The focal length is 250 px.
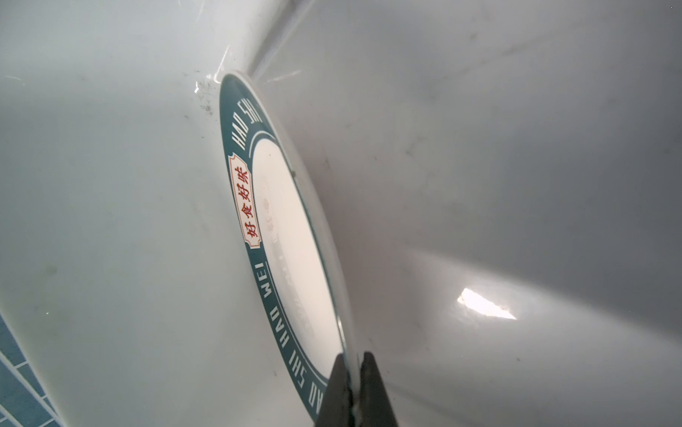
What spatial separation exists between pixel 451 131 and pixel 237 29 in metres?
0.12

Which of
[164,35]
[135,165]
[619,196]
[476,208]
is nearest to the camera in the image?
[619,196]

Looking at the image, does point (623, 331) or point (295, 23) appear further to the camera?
point (295, 23)

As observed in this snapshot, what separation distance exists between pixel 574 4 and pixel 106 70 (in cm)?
20.7

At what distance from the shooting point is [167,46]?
0.15 metres

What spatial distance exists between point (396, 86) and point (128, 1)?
12.5 cm

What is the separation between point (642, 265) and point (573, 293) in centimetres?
1.7

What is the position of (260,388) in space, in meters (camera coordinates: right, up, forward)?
(-0.065, -0.132, 0.204)

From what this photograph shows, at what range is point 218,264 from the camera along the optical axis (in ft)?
0.70

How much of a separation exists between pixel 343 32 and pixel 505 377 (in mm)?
140

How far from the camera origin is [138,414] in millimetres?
165

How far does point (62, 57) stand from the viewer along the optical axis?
13.1 centimetres

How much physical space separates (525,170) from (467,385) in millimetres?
95

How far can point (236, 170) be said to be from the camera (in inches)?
6.61

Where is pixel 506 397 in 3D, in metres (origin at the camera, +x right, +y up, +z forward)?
(0.068, -0.070, 0.099)

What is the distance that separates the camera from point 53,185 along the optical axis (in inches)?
6.06

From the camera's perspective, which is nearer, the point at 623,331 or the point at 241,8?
the point at 623,331

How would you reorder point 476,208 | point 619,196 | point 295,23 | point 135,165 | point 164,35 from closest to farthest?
point 619,196 < point 476,208 < point 295,23 < point 164,35 < point 135,165

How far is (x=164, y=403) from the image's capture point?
173 millimetres

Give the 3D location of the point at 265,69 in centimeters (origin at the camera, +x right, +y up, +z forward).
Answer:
(-4.0, 7.2, 13.8)

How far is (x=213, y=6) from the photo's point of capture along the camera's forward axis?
12.2 centimetres

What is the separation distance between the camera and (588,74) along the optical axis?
0.06 meters

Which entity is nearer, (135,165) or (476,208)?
(476,208)
